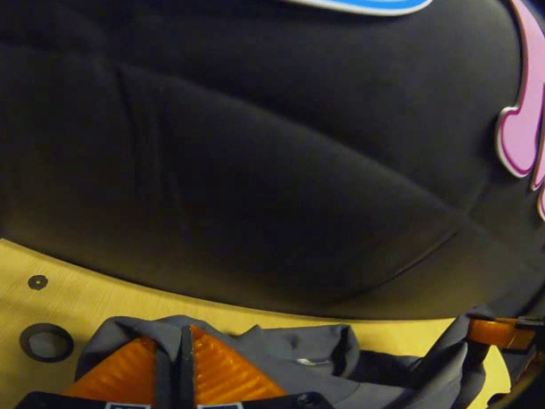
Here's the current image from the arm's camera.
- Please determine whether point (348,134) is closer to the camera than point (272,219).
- yes
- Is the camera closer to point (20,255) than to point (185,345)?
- no
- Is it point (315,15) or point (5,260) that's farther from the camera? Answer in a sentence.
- Of the pair point (315,15) and point (5,260), the one farther out is point (5,260).
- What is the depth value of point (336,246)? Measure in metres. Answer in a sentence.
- The camera sees point (336,246) at a depth of 0.275m.
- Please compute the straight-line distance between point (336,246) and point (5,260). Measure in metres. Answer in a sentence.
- Measured in 3D, the distance from point (336,246) to point (5,260) is 0.381m.
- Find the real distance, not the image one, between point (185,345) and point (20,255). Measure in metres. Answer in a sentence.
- The direct distance between point (185,345) and point (20,255) works out to 0.300m.
